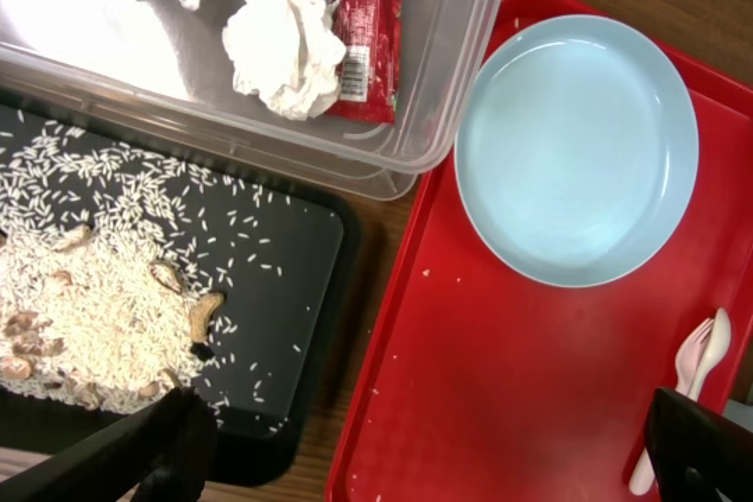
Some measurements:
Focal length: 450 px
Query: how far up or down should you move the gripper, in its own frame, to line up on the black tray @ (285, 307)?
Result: Down: 94 millimetres
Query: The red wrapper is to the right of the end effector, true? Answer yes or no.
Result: No
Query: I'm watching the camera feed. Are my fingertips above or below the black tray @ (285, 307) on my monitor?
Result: Below
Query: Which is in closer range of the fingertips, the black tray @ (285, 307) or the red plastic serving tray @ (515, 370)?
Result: The black tray
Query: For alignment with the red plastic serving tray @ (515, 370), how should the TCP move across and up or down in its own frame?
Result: Right: 65 millimetres and down: 159 millimetres
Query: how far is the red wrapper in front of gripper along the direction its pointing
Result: 238 millimetres
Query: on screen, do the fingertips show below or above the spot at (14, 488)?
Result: Above
